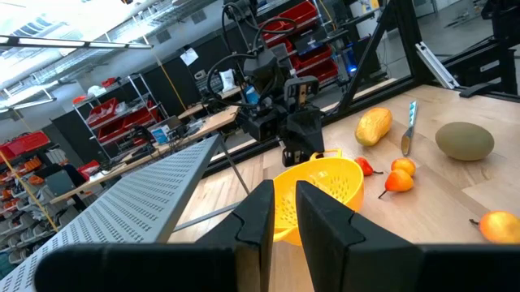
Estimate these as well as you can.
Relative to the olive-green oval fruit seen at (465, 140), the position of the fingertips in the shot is lower.
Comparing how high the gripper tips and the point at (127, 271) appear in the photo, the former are higher.
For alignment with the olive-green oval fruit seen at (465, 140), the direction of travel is right.
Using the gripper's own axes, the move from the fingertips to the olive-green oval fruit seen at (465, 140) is 0.259m to the right, 0.053m down and 0.234m forward.
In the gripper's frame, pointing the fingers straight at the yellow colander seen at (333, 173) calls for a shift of 0.094m to the right and 0.111m down.
